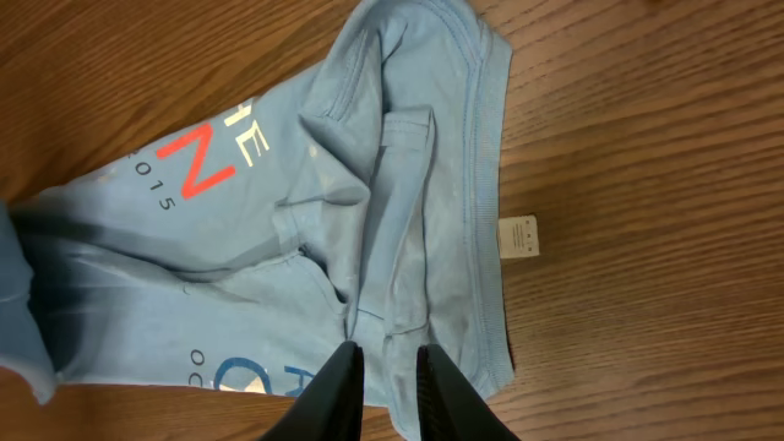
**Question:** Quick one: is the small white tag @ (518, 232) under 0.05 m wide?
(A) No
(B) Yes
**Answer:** B

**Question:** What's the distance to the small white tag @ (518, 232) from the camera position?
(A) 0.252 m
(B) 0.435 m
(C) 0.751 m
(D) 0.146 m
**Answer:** A

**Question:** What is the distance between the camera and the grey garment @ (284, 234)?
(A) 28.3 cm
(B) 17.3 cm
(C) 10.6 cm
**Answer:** A

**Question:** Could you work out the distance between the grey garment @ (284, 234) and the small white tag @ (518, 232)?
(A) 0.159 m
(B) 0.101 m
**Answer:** A

